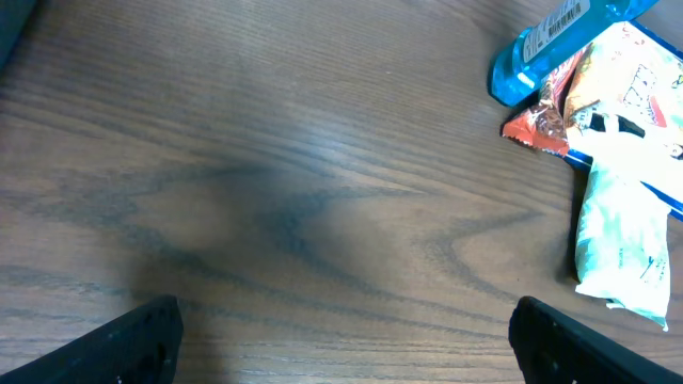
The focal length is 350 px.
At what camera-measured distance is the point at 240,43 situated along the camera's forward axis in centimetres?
23.5

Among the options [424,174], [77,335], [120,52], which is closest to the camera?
[77,335]

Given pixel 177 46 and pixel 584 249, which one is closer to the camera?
pixel 177 46

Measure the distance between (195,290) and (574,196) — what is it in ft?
1.009

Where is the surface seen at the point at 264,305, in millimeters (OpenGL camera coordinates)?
(-44, -61, -188)

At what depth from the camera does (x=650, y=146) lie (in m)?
0.305

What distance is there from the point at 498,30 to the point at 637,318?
0.933 feet

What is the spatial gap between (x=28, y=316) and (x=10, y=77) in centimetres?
12.4

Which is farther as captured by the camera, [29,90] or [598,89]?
[598,89]

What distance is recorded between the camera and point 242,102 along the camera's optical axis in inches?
8.73

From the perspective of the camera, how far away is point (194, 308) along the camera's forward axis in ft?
0.579

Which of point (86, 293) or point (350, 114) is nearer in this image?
point (86, 293)

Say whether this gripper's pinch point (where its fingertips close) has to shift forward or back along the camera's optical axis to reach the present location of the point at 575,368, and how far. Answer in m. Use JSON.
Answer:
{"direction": "back", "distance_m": 0.025}

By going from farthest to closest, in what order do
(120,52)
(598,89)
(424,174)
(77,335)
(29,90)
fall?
(598,89) → (424,174) → (120,52) → (29,90) → (77,335)

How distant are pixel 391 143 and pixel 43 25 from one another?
221mm

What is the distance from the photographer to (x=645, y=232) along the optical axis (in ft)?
0.861

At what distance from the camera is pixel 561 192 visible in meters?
0.297

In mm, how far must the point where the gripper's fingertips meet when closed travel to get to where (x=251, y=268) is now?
109

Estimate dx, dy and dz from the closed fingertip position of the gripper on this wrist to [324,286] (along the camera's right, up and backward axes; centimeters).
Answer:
(-1.0, -2.1, -10.8)

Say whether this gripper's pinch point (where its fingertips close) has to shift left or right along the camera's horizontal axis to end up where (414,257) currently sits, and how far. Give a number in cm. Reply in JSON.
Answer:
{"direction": "right", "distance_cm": 4.7}

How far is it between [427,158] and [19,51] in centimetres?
25.4

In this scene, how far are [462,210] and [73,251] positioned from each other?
23.6cm

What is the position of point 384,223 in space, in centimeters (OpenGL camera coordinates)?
(2.7, -2.0, -22.9)

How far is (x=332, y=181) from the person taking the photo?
22.6cm

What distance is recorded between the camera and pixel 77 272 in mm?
164

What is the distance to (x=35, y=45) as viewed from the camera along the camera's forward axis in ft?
0.623

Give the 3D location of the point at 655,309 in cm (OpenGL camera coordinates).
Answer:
(23.0, -8.6, -25.3)
